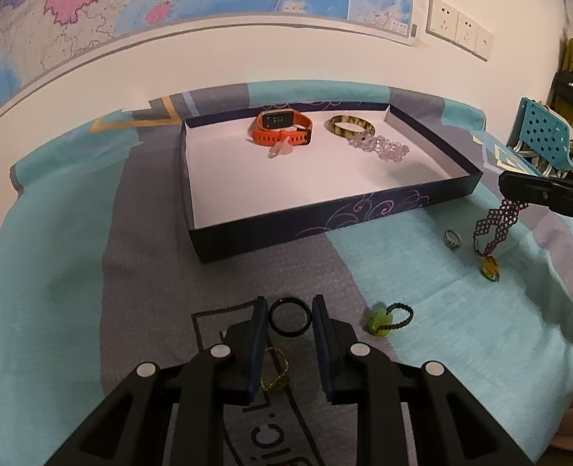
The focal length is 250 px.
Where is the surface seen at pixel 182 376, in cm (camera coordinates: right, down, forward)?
(-3.5, 4.8, 6.8)

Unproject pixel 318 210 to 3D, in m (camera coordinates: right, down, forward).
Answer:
(0.020, -0.014, 0.158)

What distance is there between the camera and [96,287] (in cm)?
13.5

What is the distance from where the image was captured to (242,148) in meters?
0.251

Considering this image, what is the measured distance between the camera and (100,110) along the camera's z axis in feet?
0.839

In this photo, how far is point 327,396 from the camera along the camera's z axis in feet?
0.220

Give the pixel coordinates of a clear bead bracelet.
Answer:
(380,146)

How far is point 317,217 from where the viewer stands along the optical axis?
16.3 centimetres

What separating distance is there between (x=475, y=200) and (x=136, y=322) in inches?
13.29

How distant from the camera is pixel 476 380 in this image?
101mm

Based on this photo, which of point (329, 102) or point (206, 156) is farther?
point (329, 102)

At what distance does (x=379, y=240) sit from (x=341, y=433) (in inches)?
5.28

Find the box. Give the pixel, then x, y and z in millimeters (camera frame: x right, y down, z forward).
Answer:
(246, 238), at (-25, 3, 154)

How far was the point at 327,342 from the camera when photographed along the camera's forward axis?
0.083m

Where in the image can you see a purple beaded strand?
(496, 222)

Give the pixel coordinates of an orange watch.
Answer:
(283, 128)

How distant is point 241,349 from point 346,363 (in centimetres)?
3.7

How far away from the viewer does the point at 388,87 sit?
37.1cm

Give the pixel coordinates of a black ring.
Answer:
(290, 317)

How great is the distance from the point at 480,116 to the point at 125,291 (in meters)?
0.782

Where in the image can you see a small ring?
[453, 239]

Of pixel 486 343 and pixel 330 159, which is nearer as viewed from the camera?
pixel 486 343

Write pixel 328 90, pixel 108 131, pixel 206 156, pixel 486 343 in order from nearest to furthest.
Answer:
pixel 486 343, pixel 206 156, pixel 108 131, pixel 328 90
